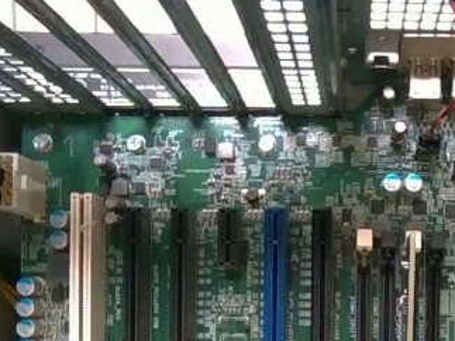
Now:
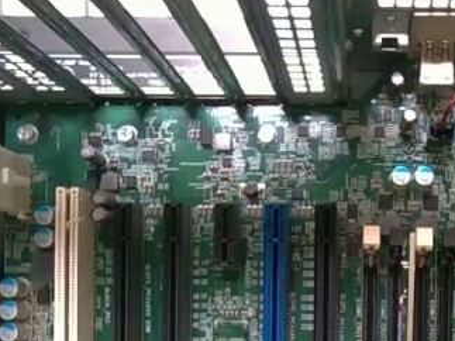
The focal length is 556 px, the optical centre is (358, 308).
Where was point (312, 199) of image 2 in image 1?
[309, 204]
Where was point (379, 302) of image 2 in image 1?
[372, 299]
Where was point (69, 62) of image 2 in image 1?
[82, 75]
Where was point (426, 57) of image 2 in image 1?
[415, 73]
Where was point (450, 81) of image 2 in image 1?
[437, 95]
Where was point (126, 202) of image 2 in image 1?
[135, 206]
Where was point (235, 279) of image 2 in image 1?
[238, 278]
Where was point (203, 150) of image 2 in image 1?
[207, 158]
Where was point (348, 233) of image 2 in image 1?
[343, 235]
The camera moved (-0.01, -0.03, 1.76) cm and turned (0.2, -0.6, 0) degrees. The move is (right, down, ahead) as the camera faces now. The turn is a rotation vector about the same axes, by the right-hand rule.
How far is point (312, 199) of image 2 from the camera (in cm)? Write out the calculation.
In image 1: (309, 204)
Lens distortion: small
With the camera's turn undone = (309, 204) rotated by (-0.2, 0.6, 0) degrees = (315, 206)
Shift in y = 206 - 199 = 7 px, too small to triangulate
Depth by eye ~ 23.2 cm
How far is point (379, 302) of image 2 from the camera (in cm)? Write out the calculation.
In image 1: (372, 299)
Lens distortion: small
With the camera's turn undone = (372, 299) rotated by (-0.2, 0.6, 0) degrees = (378, 301)
Shift in x = 378 - 379 = -1 px, too small to triangulate
Depth by eye ~ 23.0 cm
